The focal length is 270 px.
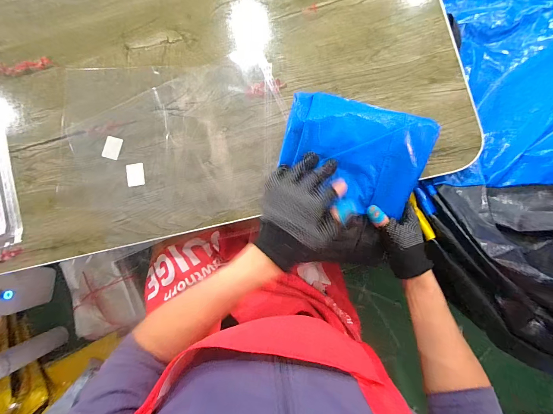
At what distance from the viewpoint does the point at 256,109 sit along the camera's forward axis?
470 millimetres

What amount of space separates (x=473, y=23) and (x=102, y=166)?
0.761 meters

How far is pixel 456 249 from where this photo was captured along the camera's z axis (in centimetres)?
42.3

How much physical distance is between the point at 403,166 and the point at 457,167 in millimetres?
131

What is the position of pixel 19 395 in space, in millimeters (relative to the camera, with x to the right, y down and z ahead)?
(-715, 524, 764)

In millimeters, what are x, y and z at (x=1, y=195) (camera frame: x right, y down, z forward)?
(-493, -22, 482)

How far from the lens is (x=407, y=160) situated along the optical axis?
386 millimetres

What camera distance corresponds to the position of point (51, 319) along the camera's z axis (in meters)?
0.926

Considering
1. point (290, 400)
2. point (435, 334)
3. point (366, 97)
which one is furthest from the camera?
point (366, 97)

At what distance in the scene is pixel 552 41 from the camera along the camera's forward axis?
20.42 inches

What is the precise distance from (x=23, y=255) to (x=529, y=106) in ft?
3.017

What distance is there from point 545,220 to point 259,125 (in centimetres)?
47.6

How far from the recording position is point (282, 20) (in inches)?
18.65

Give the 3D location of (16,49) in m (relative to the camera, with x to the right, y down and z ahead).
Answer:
(-0.504, -0.307, 0.514)

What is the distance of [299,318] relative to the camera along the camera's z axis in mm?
344

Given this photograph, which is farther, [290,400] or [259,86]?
[259,86]

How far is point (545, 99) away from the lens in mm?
479

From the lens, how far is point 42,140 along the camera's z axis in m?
0.483

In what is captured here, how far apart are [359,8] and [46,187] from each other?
25.12 inches

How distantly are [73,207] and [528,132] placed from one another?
0.796 meters

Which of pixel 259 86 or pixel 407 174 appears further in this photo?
pixel 259 86

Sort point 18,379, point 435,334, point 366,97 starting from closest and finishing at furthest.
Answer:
point 435,334 < point 366,97 < point 18,379
